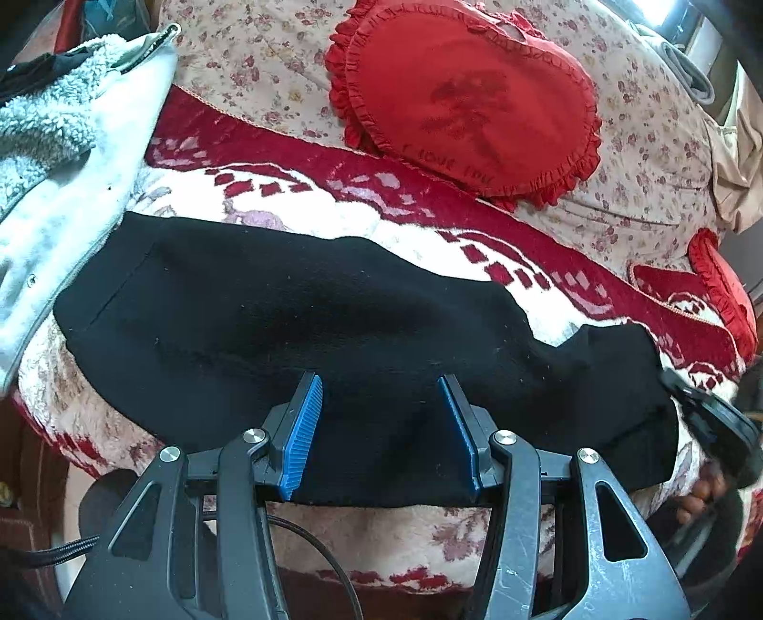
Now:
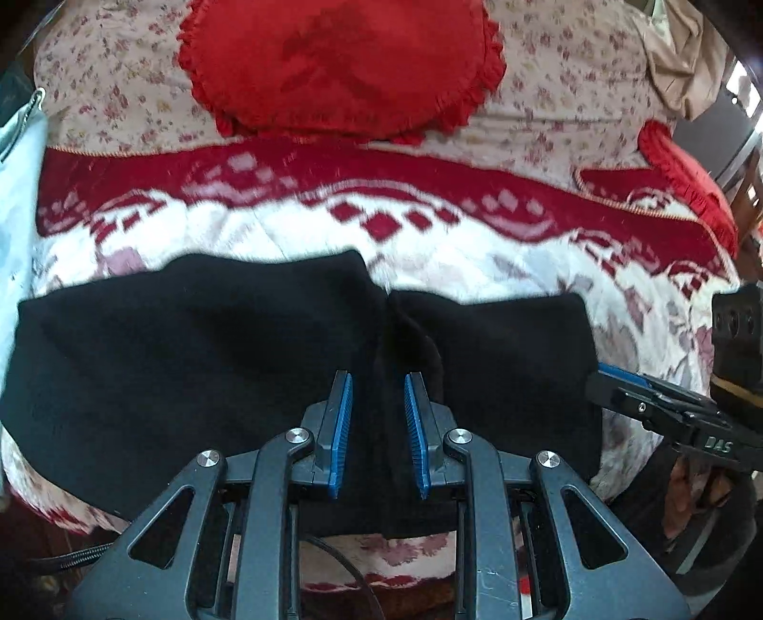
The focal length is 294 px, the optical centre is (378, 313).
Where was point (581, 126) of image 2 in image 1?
[644, 225]
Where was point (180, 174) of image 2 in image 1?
[322, 166]
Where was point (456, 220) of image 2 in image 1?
[547, 285]
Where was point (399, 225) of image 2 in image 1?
[511, 278]
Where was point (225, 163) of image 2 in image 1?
[373, 175]
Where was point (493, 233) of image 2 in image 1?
[571, 304]
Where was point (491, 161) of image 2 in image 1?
[567, 241]
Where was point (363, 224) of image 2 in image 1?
[486, 269]
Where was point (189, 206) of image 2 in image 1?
[337, 200]
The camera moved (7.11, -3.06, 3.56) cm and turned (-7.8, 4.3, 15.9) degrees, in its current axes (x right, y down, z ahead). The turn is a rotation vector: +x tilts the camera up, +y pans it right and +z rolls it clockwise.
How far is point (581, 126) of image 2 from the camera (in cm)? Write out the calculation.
Same point in image 1: (644, 225)
Lens distortion: too large to triangulate
Estimated depth ≈ 39.3 cm
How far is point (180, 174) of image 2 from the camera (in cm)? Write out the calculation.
Same point in image 1: (322, 166)
Lens distortion: too large to triangulate
Estimated depth ≈ 21.8 cm
